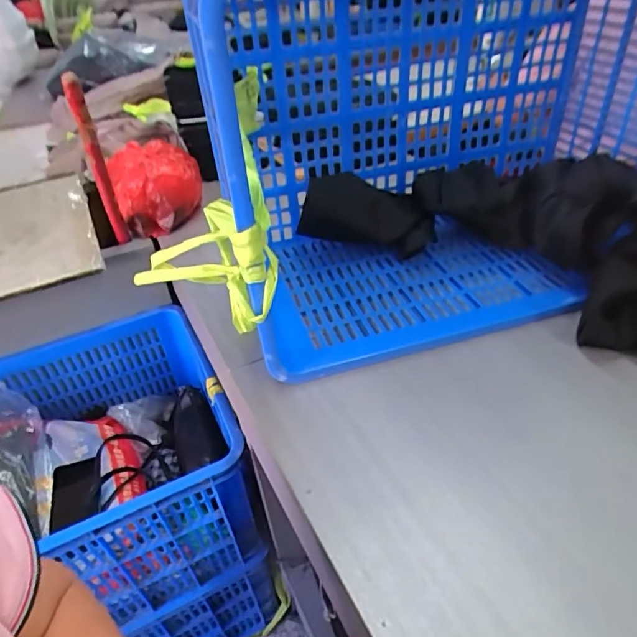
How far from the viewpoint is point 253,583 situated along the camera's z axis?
910 mm

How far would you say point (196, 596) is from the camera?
0.802 m

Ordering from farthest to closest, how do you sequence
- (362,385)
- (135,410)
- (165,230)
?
1. (135,410)
2. (165,230)
3. (362,385)

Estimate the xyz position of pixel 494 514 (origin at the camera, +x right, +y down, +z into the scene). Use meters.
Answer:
(0.161, 0.179, 0.432)

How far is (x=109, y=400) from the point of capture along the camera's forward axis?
3.153 feet

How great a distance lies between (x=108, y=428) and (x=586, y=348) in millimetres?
831

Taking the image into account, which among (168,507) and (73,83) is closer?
(73,83)

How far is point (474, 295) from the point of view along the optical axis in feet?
2.137

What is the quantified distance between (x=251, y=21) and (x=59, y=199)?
616 mm

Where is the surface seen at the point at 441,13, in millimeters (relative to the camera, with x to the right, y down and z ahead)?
(179, -440, 682)

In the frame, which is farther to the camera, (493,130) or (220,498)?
(493,130)

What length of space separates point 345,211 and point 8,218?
717mm

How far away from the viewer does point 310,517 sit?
443 millimetres

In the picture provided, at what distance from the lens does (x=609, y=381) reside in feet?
1.731

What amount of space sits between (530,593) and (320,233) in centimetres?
55.1

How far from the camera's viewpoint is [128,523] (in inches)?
24.64

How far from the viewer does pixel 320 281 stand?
0.703 metres

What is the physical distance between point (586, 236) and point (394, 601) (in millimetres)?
514

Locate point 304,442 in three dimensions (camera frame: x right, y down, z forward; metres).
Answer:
(-0.015, 0.130, 0.496)

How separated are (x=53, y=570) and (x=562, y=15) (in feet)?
3.041

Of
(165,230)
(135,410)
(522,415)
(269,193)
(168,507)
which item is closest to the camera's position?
(522,415)

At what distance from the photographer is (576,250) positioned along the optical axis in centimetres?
65.5
